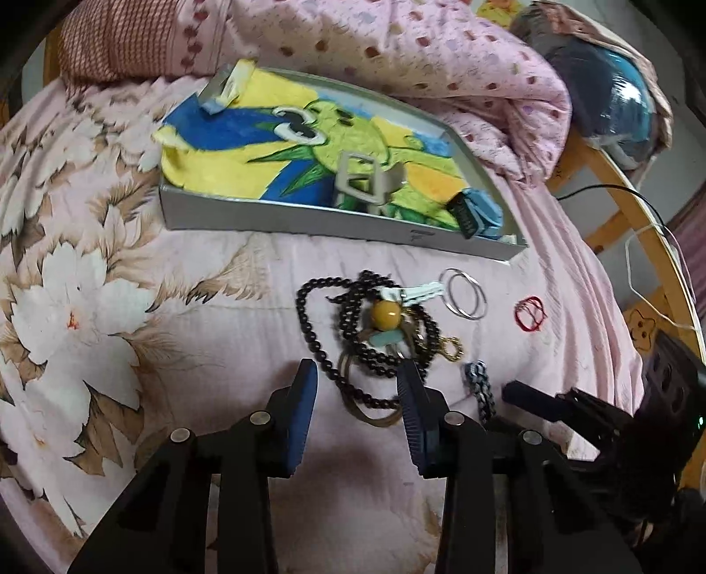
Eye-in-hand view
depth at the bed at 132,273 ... 4.6 in.
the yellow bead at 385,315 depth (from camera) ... 6.1 in.
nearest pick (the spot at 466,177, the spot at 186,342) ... The spot at 186,342.
